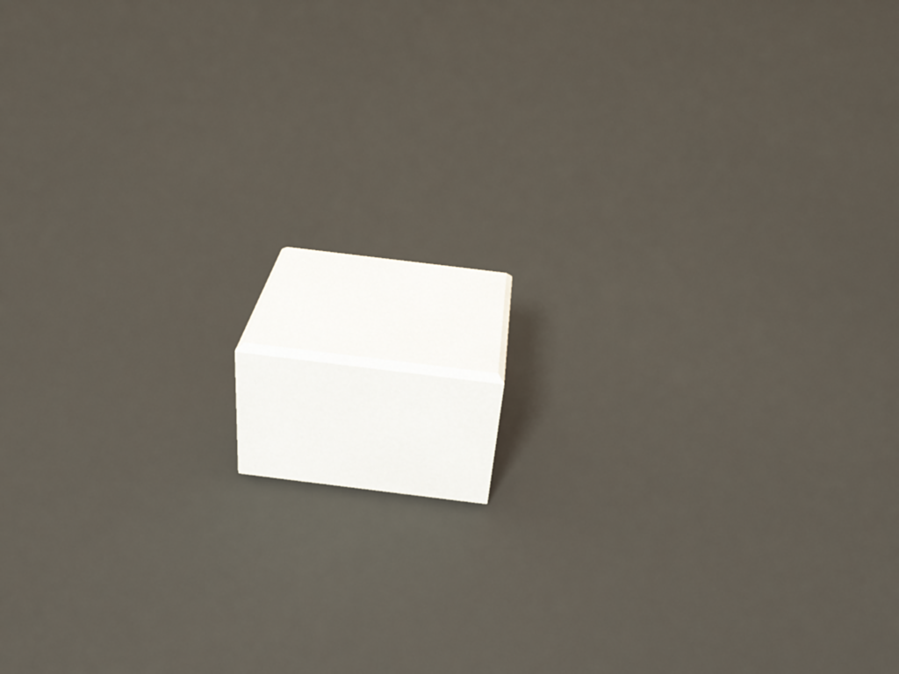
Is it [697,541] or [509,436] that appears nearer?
[697,541]

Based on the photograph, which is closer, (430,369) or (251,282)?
(430,369)

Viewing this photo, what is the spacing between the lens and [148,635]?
0.165 m

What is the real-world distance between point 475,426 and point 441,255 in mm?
95

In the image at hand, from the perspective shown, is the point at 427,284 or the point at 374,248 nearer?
the point at 427,284

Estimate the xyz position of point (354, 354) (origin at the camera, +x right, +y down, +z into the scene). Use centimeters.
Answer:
(-1.6, 0.3, 18.1)

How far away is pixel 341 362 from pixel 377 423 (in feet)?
0.045

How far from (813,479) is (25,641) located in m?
0.145

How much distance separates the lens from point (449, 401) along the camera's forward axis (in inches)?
7.19

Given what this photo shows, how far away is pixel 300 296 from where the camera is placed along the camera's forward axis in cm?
19.5

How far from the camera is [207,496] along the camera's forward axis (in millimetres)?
192

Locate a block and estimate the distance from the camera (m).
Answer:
[374, 375], 0.181 m

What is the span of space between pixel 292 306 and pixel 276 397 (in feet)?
0.057

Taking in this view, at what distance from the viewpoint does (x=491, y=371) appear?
7.10 inches

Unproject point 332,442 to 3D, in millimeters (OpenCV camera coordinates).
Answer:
(-21, 19, 190)

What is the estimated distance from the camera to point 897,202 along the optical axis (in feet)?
1.070

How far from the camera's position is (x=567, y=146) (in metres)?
0.340

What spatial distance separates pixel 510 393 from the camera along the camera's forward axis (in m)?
0.226
